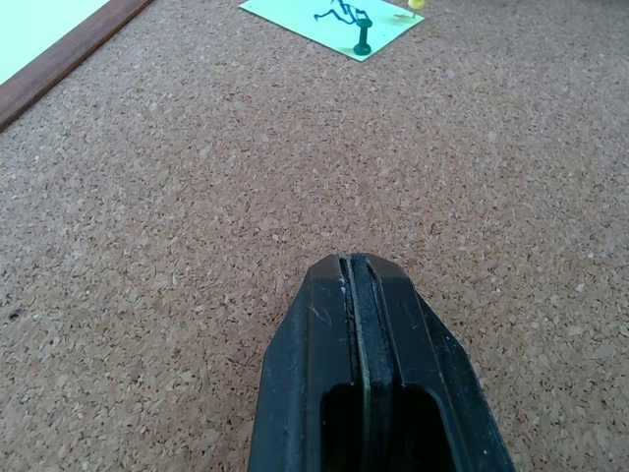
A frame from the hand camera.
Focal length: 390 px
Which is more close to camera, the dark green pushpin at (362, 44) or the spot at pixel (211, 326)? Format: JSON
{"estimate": "spot at pixel (211, 326)"}
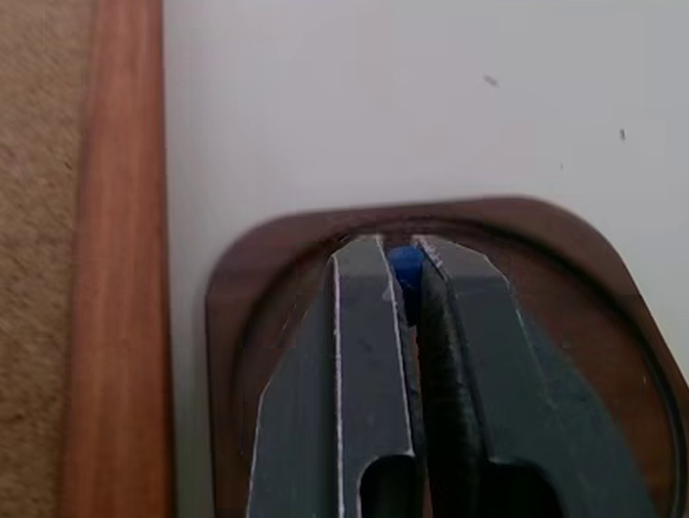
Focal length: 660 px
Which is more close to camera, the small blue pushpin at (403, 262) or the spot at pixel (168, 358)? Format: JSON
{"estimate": "small blue pushpin at (403, 262)"}
